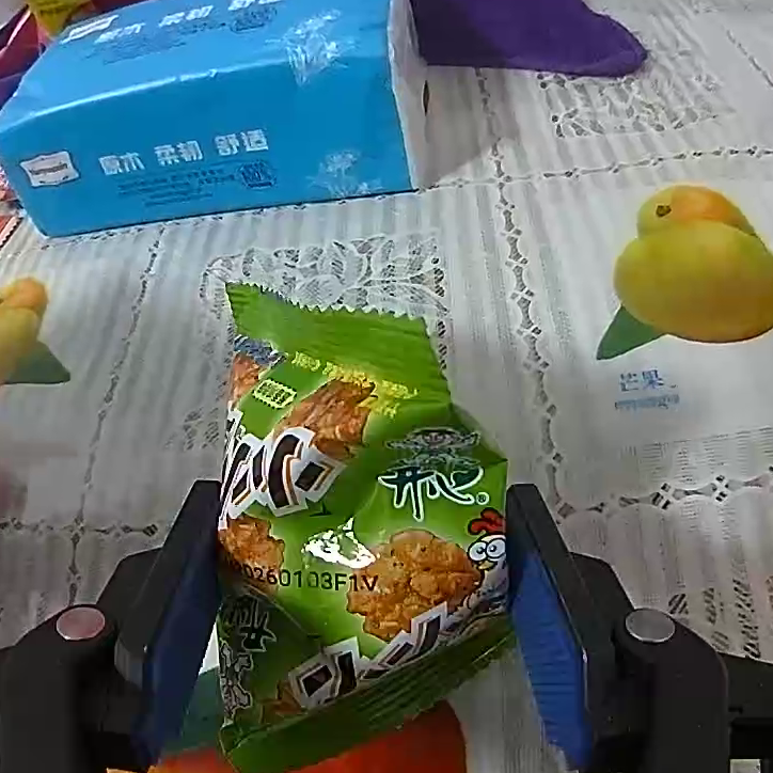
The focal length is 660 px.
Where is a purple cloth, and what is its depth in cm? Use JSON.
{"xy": [498, 1], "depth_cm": 24.6}
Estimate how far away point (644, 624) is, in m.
0.072
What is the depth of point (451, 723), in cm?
12.0
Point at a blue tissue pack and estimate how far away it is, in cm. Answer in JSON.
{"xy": [278, 88], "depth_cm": 19.5}
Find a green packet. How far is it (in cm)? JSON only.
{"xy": [361, 531], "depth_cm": 9.4}
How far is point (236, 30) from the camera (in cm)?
20.2
